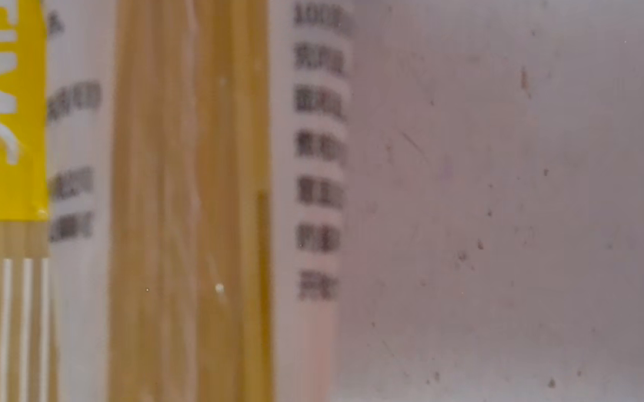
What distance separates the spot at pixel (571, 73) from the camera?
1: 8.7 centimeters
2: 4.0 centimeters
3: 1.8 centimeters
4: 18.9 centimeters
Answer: 4
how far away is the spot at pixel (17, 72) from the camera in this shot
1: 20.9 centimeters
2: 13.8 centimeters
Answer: 2
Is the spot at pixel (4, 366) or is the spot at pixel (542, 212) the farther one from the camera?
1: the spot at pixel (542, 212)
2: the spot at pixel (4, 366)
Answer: 1
